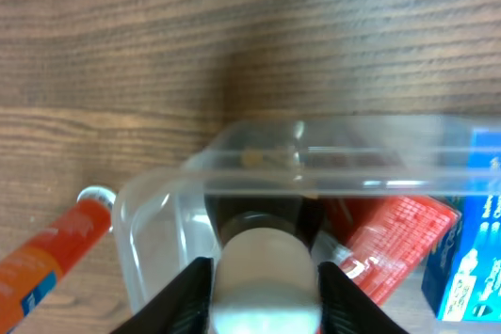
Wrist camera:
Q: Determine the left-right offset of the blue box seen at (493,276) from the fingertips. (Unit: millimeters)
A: right by 121mm
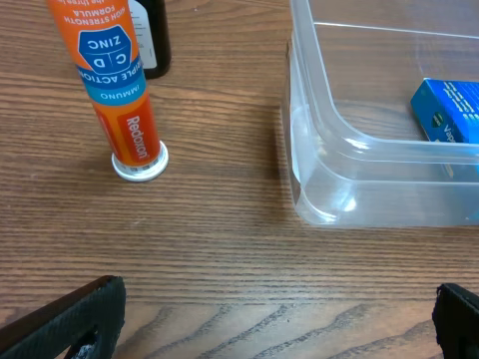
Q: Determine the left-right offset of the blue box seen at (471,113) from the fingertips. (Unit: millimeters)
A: right by 142mm
